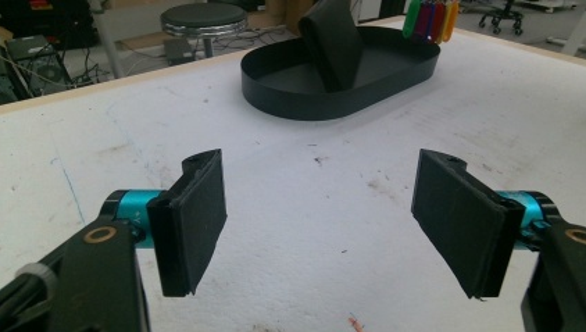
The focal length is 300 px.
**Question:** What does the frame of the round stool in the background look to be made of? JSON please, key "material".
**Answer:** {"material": "metal"}

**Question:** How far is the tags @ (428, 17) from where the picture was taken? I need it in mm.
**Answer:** 405 millimetres.

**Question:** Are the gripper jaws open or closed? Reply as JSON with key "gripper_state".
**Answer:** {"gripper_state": "open"}

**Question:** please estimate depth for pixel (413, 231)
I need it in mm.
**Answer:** 202 millimetres.

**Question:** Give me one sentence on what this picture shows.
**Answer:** A robot gripper with two black fingers faces a scuffed white tabletop holding a black oval tray with a dark flat object leaning in it and some colorful tags at its far end, with a stool and lab clutter behind.

